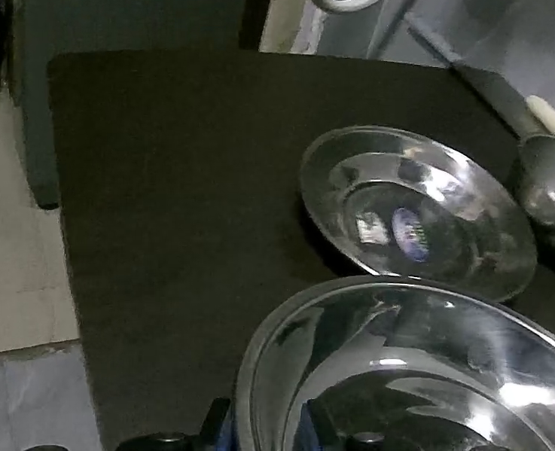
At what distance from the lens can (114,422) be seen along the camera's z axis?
0.217 m

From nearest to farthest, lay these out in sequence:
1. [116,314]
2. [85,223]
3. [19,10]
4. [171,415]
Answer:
1. [171,415]
2. [116,314]
3. [85,223]
4. [19,10]

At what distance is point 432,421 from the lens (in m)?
0.184

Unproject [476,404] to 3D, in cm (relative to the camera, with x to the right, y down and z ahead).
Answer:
(7.4, 6.5, 19.1)

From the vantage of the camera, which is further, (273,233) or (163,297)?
(273,233)

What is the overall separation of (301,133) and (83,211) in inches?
6.94

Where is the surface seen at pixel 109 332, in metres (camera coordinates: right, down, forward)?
(-0.078, 0.049, 0.248)

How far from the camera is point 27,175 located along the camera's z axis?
4.161 ft

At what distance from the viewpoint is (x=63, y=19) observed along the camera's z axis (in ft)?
3.258

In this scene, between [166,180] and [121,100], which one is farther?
[121,100]

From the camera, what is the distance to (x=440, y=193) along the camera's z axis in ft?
1.254

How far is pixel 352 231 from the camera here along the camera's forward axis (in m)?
0.337

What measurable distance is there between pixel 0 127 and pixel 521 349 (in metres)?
1.636

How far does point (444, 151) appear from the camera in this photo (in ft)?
1.277

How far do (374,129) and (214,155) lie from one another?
113 mm

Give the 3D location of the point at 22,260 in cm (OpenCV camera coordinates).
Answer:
(-58.1, 7.1, 118.9)

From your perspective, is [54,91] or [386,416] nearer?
[386,416]

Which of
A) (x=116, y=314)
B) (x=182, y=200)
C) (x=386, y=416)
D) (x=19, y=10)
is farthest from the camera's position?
(x=19, y=10)

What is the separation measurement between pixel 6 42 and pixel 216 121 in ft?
4.736

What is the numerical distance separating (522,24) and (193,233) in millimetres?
474

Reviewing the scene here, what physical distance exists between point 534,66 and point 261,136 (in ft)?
1.174

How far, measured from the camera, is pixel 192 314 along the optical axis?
26.8 centimetres

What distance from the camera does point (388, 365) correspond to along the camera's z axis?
0.194 metres
